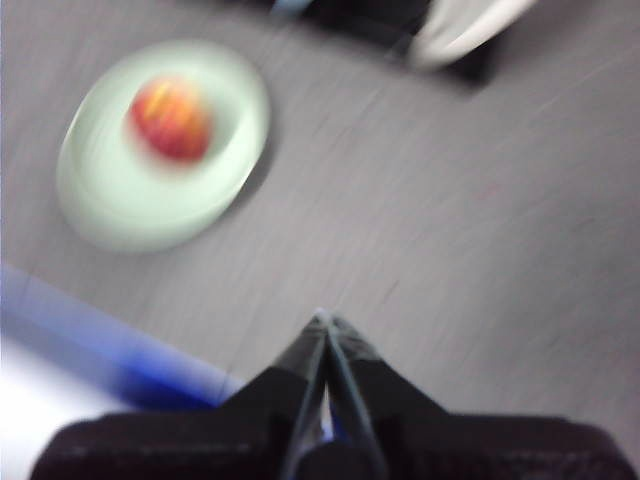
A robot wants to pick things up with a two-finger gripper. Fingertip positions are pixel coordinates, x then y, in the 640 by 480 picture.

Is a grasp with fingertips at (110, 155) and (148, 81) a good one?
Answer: No

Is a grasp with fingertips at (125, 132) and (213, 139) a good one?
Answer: Yes

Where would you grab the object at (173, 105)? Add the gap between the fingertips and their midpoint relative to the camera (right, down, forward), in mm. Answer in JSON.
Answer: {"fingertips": [[131, 153], [213, 106]], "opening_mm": 89, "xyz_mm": [-148, -104, 433]}

